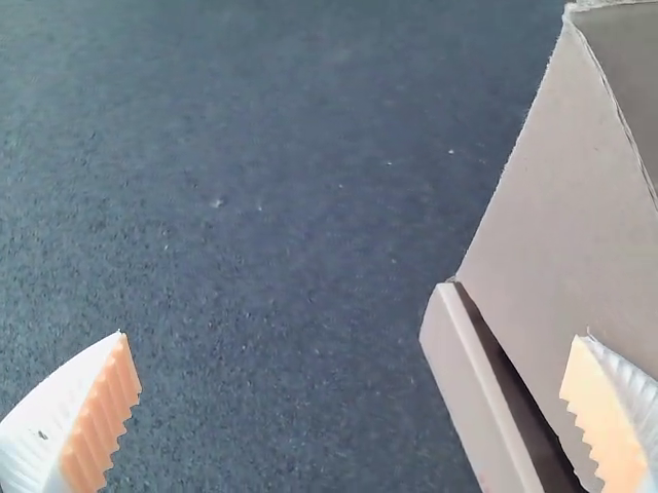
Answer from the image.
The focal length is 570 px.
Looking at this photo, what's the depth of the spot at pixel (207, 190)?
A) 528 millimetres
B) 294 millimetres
B
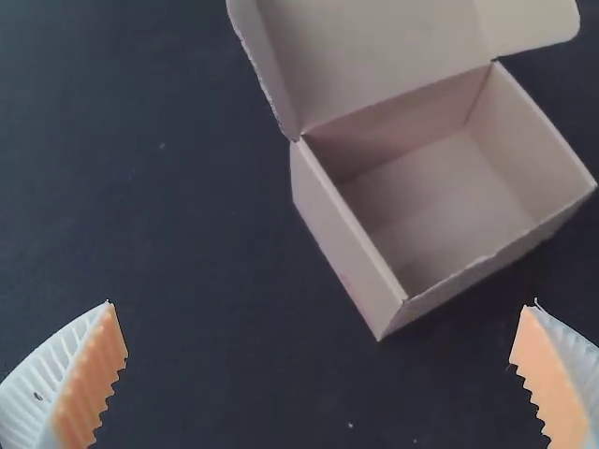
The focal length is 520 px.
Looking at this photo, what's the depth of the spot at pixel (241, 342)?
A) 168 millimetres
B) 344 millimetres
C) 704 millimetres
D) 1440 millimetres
B
